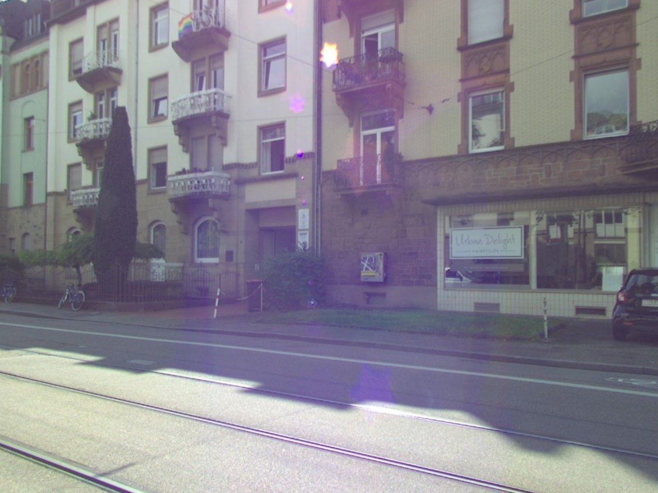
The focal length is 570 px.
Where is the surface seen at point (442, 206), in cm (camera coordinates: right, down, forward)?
(372, -128, 1903)

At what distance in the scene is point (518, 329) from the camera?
42.3ft

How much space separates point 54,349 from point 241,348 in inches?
144

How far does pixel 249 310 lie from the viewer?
69.4 ft

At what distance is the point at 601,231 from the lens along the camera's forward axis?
21465 mm

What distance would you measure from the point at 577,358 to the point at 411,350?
3091 millimetres

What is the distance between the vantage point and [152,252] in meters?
23.2

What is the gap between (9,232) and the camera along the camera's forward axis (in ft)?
118

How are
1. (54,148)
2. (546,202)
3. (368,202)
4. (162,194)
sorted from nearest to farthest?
(546,202)
(368,202)
(162,194)
(54,148)

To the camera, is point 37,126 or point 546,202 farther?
point 37,126

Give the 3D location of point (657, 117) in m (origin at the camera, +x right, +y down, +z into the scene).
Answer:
(8.83, -3.39, 15.91)

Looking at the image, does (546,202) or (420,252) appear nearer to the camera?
(546,202)

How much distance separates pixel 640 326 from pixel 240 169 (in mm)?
16645

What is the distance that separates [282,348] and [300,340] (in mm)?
1483

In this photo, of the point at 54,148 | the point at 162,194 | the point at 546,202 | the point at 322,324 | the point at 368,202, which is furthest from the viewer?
the point at 54,148

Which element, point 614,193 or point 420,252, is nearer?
point 614,193

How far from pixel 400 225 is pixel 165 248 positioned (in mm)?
12616

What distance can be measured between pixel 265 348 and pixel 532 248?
1277cm

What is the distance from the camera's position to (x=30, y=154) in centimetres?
3481

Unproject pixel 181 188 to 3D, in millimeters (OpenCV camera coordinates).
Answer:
(-6341, -2429, 24403)

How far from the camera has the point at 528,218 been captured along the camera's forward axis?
18714mm

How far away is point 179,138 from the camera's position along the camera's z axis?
25.7m

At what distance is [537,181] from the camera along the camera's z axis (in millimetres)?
17588
